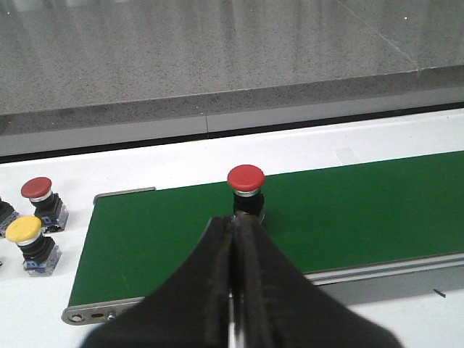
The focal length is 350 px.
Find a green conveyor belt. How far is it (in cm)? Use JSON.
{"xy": [386, 210], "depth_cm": 40.9}
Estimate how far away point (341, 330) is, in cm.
6.0
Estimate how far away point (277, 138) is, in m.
0.653
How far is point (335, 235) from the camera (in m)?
0.386
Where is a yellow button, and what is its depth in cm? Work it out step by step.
Position in the image: (25, 228)
Endpoints: (6, 229), (39, 229)
Apparent size = 39 - 6 = 33 px
True size ≈ 3.7 cm
Distance from the camera = focal length * true size / apparent size = 350 * 3.7 / 33 = 39.2 cm
